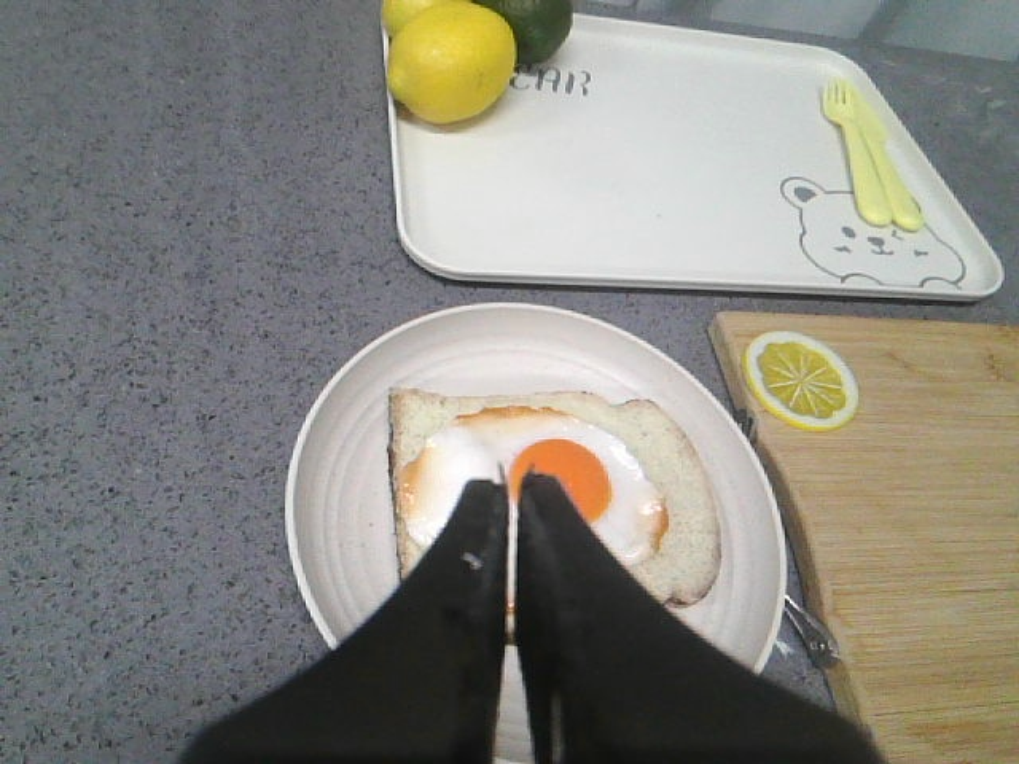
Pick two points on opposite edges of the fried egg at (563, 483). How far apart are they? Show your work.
Real size ≈ 10.8 cm
Edge pixels: (403, 469), (661, 493)
Size in the image = sqrt((661 - 403)^2 + (493 - 469)^2) = 259 px
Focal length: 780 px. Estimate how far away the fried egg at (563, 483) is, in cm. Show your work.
Distance from the camera = focal length * real size / size in the image = 780 * 10.8 / 259 = 32.5 cm
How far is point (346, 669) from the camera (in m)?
0.070
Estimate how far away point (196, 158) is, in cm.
41.9
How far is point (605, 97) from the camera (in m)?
0.533
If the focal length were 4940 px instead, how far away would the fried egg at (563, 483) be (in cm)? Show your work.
Distance from the camera = focal length * real size / size in the image = 4940 * 10.8 / 259 = 206.0 cm
